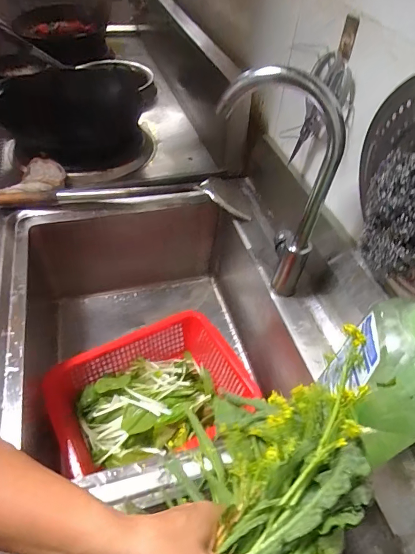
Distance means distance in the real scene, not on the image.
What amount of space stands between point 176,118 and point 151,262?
53.5cm

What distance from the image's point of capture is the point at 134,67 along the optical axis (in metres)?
1.27

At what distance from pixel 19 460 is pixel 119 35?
67.49 inches

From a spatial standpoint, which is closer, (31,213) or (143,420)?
(143,420)

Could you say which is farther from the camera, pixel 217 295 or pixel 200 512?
pixel 217 295

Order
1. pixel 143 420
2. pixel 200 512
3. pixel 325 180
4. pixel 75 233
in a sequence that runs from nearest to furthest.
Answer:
pixel 200 512
pixel 325 180
pixel 143 420
pixel 75 233

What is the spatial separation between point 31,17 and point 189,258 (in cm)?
111.7

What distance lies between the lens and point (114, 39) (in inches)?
60.79

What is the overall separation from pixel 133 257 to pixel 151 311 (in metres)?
0.14

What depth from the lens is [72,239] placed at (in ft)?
2.90

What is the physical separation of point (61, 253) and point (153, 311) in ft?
0.85

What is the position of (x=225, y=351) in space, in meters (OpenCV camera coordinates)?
(0.035, 0.148, 0.770)

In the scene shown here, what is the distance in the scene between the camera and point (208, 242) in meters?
0.97

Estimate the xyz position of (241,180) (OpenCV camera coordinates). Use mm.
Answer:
(79, -224, 900)

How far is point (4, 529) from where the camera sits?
0.28m

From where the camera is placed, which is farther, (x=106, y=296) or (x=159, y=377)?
(x=106, y=296)

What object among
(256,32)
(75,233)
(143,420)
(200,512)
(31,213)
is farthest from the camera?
(256,32)

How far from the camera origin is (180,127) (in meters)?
1.27

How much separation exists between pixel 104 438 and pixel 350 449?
0.48 m

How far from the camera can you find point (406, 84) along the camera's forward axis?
449mm

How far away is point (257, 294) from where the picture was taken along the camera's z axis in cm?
105.3

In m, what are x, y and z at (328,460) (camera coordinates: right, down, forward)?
(0.114, 0.172, 0.362)

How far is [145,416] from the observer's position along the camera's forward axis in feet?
2.24
